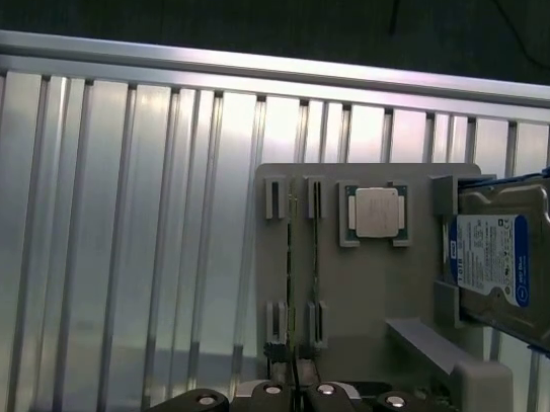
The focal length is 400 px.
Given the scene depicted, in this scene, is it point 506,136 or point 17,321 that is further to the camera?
point 506,136

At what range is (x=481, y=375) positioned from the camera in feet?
0.739

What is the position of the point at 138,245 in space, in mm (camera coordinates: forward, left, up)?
(358, 123, -36)

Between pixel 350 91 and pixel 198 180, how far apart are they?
163 millimetres

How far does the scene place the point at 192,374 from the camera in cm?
35.6

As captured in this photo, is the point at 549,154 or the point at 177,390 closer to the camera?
the point at 177,390

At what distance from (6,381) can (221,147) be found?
0.283 meters

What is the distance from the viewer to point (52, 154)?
14.07 inches

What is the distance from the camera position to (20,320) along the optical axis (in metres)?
0.350

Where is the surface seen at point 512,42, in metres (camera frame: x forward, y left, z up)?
(1.299, -0.773, 0.536)

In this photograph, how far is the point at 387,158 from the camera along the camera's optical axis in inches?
14.62

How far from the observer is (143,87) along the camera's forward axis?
0.364 metres

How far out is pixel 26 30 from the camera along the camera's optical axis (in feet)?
3.921

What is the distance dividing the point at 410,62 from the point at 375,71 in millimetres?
1015

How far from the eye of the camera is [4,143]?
0.355 metres

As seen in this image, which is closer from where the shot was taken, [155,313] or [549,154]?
[155,313]

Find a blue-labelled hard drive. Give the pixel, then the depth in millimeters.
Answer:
(504, 264), 269 millimeters

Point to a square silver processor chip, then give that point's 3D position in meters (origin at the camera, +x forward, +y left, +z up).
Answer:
(375, 212), at (0.349, -0.087, -0.005)

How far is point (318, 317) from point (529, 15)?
57.00 inches
